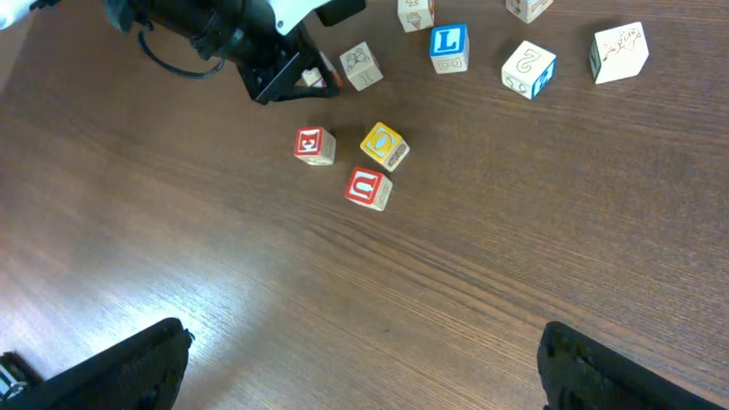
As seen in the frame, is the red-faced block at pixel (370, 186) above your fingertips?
yes
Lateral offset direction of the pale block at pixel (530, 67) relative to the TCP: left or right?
right
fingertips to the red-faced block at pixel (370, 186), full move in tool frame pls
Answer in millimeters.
right 7, down 53, forward 240
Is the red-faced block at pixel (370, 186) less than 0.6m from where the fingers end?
yes
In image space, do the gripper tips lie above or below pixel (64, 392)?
above
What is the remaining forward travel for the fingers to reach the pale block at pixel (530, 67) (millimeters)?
251
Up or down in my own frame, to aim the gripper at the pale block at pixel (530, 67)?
up
